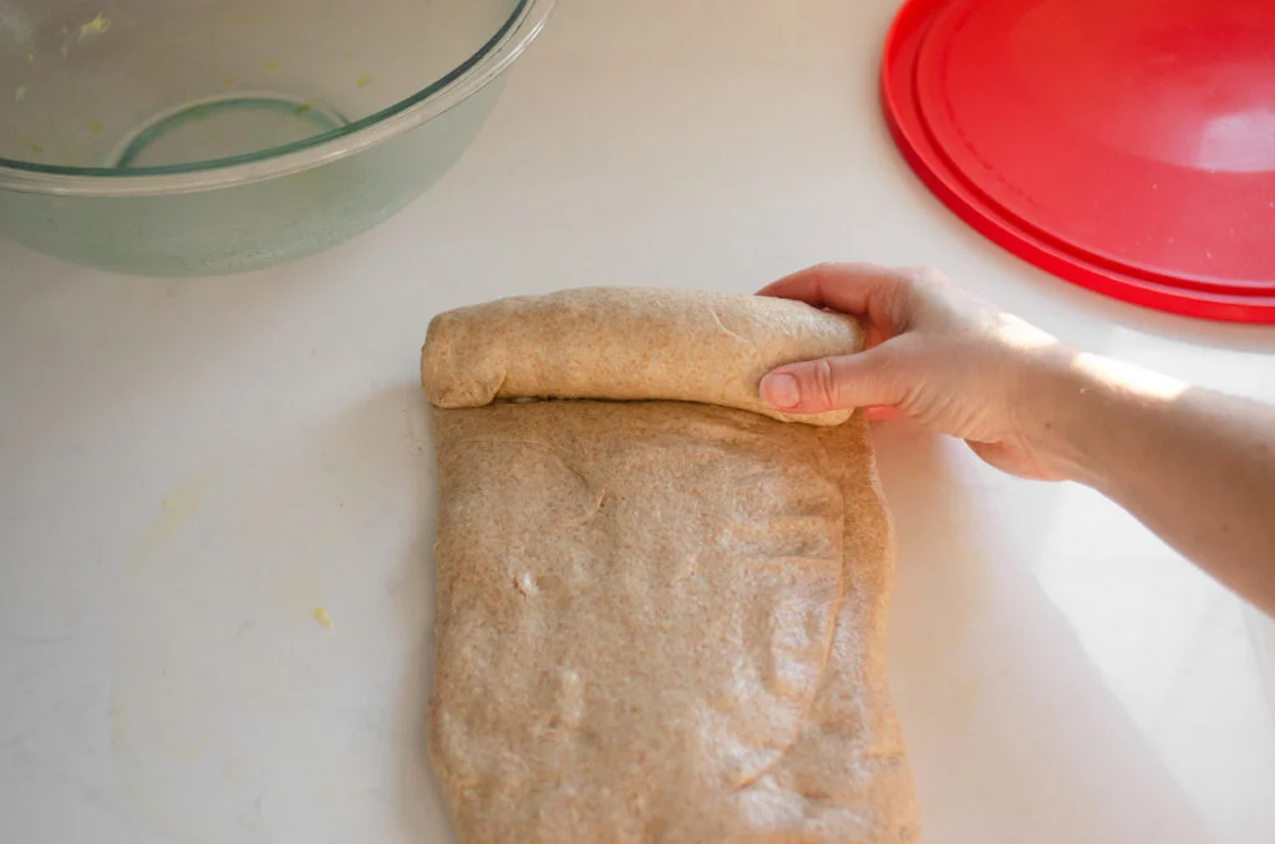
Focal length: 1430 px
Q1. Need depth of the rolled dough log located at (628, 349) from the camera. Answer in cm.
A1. 66.1 cm

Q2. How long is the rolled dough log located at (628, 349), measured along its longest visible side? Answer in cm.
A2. 20.5 cm

